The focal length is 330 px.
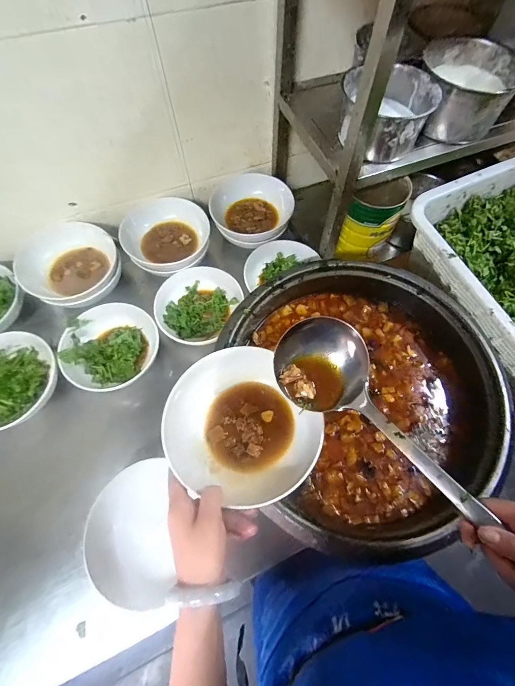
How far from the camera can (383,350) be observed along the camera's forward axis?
0.582 meters

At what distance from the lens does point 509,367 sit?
22.63 inches

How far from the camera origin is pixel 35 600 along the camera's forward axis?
0.561m

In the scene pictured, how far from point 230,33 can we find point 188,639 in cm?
81.5

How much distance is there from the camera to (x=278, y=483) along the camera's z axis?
39.5 centimetres

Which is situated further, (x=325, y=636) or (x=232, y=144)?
(x=232, y=144)

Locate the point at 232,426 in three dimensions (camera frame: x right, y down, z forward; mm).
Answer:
(-33, 110, 446)

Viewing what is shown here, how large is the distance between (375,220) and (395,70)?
0.245 metres

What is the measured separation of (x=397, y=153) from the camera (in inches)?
21.00

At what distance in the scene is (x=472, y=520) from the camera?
307 millimetres

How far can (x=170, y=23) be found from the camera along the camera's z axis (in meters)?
0.492

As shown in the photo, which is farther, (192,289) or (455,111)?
(192,289)

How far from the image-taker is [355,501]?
48.9cm

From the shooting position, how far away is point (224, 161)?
0.727m

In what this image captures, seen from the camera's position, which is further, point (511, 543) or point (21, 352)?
point (21, 352)

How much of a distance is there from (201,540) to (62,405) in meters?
0.523

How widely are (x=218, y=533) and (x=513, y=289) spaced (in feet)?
2.233

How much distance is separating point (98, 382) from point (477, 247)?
806 mm

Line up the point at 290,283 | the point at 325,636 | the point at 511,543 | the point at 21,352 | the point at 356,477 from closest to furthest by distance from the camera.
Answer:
the point at 511,543 → the point at 325,636 → the point at 356,477 → the point at 290,283 → the point at 21,352

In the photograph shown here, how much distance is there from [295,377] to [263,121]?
58.9 cm

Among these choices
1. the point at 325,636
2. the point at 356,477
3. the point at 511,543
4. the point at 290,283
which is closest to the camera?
the point at 511,543

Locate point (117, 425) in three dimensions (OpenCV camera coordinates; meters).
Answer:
(-0.294, 0.172, 0.726)

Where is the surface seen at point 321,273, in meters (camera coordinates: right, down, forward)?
(0.115, -0.125, 0.575)
